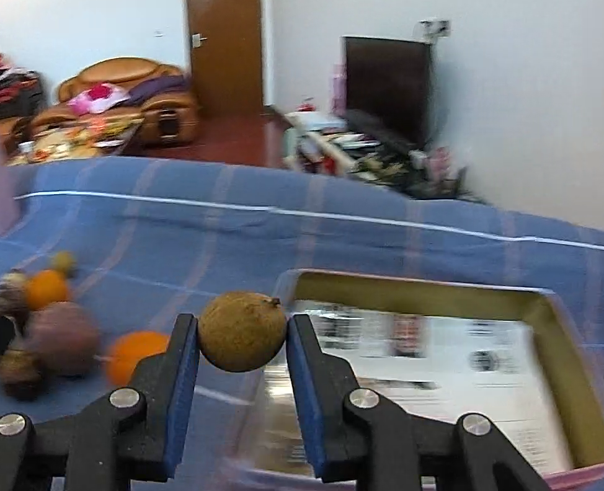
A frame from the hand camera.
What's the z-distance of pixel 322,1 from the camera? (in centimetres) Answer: 240
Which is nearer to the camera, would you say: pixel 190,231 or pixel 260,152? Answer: pixel 190,231
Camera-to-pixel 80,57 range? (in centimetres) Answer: 326
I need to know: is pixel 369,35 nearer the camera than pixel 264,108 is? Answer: yes
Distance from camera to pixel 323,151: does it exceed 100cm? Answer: yes
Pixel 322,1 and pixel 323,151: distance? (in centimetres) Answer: 139
